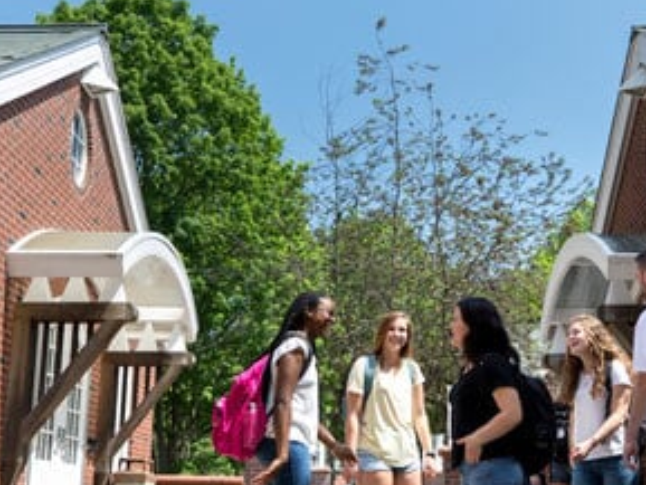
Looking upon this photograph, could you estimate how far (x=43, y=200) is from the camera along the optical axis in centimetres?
1057

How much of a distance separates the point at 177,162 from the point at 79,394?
12437 millimetres

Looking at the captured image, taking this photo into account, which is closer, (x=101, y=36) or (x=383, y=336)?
(x=383, y=336)

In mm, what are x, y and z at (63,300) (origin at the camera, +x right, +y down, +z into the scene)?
(-2672, 602, 10699)

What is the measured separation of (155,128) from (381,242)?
6917 millimetres

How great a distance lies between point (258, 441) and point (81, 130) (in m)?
7.71

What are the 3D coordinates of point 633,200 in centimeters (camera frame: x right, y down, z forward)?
(388, -53, 1266)

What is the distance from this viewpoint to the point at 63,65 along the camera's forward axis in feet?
34.9

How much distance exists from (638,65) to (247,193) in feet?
45.9

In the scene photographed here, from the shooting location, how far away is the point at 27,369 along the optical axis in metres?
9.79

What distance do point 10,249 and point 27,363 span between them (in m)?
1.11

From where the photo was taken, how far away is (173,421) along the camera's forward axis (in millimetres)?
24749

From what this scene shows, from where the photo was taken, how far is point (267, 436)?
5.15 m

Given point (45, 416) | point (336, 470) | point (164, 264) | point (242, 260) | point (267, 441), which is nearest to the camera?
point (267, 441)

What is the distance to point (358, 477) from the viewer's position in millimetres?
5622

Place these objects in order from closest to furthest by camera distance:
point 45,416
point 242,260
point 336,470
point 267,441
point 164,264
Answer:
point 267,441, point 45,416, point 164,264, point 336,470, point 242,260

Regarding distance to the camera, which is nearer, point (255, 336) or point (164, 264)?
point (164, 264)

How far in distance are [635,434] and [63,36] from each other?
8.21 meters

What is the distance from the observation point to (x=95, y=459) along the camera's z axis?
40.4 ft

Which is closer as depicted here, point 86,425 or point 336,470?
point 86,425

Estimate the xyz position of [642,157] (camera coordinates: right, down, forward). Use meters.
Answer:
(3.84, -1.02, 12.18)

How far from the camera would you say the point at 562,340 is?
13455mm

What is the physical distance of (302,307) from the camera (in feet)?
17.5
